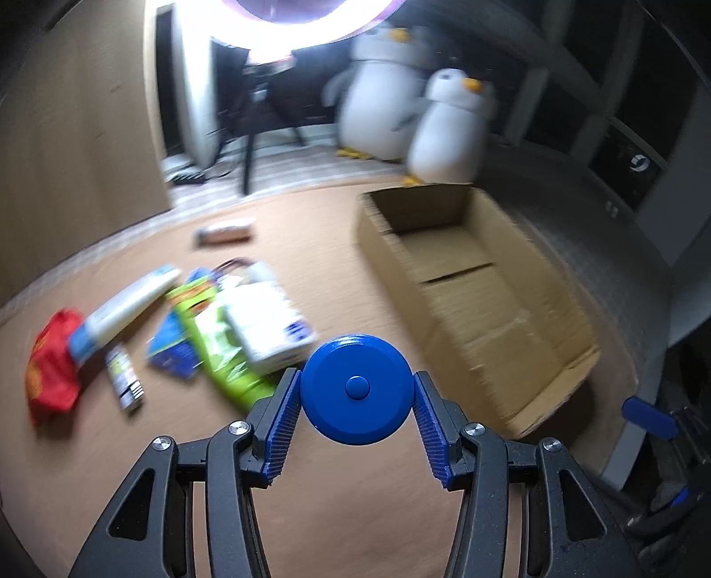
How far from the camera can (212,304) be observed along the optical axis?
0.223 m

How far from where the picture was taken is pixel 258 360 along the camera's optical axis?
176 mm

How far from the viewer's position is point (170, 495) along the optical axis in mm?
46

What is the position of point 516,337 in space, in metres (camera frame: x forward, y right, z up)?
(0.258, 0.171, -0.037)

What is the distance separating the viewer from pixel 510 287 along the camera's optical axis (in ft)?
0.987

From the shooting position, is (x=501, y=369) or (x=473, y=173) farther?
(x=473, y=173)

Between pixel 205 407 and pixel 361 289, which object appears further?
pixel 361 289

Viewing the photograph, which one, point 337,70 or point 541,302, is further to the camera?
point 337,70

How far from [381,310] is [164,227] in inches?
12.10

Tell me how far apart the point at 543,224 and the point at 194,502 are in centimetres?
64.6

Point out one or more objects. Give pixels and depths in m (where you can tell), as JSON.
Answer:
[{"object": "white box", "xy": [271, 320], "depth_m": 0.200}, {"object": "small brown packet", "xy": [224, 231], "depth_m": 0.278}, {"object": "round blue disc-shaped case", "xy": [355, 389], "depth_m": 0.109}, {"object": "wooden panel", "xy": [75, 133]}, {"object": "white tube", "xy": [129, 306], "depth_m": 0.194}, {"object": "green packet", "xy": [218, 337], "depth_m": 0.204}]

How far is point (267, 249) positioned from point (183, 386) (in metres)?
0.169

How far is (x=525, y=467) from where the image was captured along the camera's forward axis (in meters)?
0.061

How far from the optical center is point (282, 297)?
225 mm

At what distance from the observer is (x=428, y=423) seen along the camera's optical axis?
9.0 cm

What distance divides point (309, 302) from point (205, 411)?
5.41 inches

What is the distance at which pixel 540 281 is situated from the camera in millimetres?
263

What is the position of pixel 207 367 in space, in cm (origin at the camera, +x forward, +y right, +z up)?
(19.1, -12.0, -5.1)
